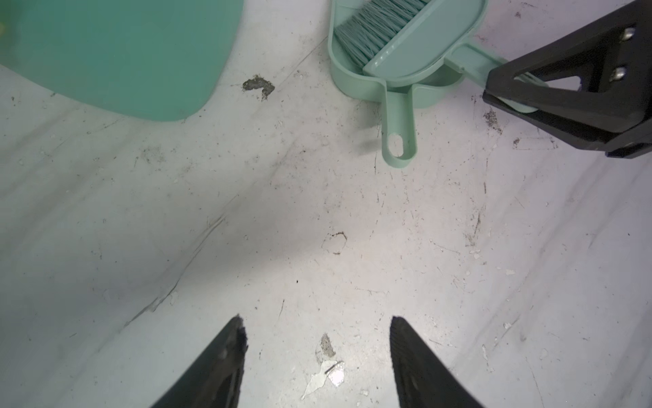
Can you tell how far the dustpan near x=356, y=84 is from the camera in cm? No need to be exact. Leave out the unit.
22

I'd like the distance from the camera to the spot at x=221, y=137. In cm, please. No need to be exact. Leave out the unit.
23

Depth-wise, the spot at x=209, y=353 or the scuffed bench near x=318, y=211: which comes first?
spot at x=209, y=353

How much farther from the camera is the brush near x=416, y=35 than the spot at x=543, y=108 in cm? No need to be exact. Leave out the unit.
6

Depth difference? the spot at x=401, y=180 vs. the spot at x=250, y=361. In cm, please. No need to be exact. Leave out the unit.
4

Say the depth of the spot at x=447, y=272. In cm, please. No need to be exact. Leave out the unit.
22

